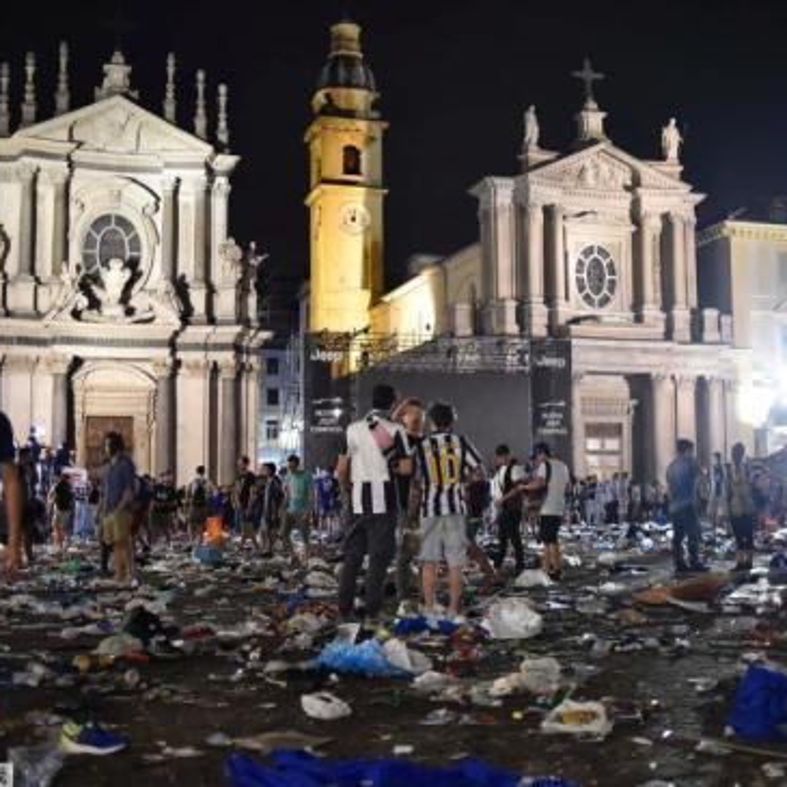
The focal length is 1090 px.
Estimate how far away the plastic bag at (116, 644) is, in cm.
807.8
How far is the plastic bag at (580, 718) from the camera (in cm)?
556.2
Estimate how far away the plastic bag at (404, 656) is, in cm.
723.8
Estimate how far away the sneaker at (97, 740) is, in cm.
516.0
